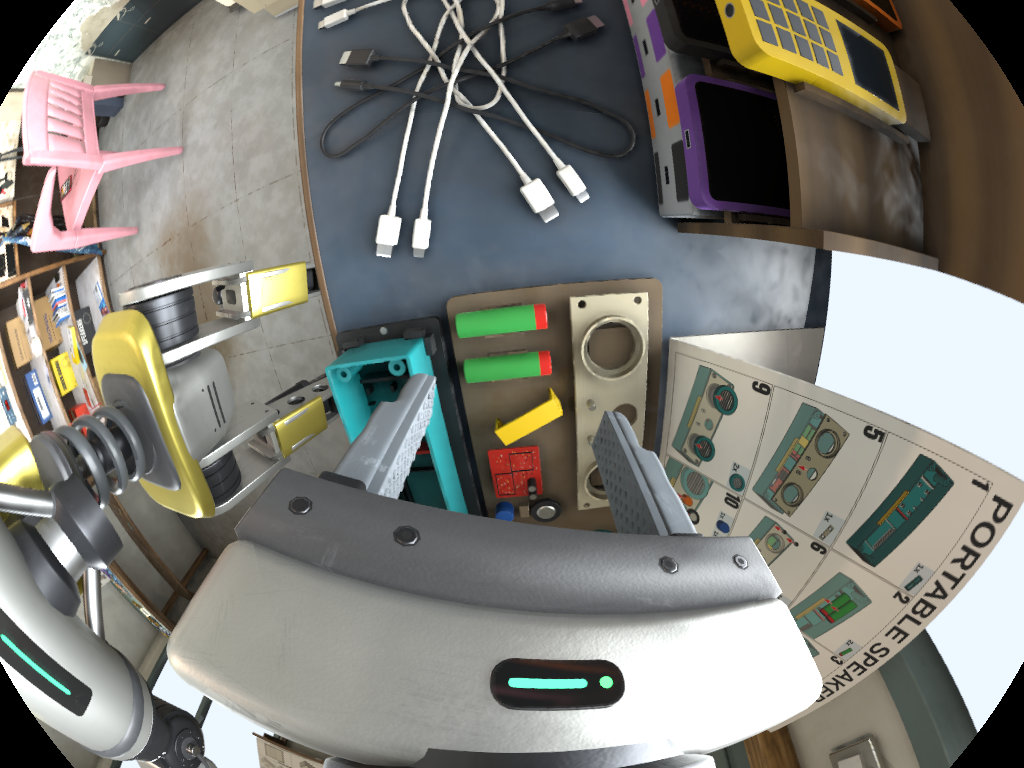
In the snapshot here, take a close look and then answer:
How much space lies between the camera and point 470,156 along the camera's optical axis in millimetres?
213

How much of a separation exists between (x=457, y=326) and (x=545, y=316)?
2.44 inches

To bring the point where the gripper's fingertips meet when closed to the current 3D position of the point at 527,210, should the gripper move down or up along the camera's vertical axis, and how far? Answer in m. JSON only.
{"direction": "up", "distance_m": 0.137}

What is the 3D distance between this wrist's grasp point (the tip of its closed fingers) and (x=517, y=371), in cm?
10.6

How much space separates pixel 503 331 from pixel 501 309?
0.02m

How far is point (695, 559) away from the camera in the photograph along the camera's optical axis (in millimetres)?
61

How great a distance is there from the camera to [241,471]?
17.54 inches

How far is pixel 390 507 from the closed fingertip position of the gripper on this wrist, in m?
0.10

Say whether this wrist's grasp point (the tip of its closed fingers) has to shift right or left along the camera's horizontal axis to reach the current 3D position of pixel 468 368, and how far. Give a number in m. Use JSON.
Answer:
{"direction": "left", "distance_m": 0.035}

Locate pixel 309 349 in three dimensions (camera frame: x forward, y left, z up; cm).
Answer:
(117.5, 76.8, 13.1)

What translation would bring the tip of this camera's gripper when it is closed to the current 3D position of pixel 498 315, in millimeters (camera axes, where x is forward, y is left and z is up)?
(89, 12, 60)

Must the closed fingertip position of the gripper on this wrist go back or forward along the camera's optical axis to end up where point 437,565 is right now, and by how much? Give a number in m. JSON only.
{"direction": "back", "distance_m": 0.101}

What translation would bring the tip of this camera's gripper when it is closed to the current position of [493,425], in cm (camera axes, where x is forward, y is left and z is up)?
(14.4, 1.8, -2.2)

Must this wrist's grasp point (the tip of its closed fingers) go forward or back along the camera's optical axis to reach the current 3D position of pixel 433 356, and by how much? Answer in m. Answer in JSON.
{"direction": "forward", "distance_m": 0.115}

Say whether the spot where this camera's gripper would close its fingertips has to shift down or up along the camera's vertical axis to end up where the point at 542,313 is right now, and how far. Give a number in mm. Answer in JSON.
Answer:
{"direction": "up", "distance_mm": 62}

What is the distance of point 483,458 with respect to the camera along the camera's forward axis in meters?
0.31

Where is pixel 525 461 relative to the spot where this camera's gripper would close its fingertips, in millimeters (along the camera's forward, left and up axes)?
(149, -9, -55)

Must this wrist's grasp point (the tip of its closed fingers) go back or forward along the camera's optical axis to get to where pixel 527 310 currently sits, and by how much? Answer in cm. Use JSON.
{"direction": "forward", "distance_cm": 8.8}

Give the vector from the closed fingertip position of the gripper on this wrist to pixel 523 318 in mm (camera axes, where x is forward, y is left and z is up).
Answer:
(88, -5, 58)

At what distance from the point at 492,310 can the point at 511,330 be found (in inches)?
0.77
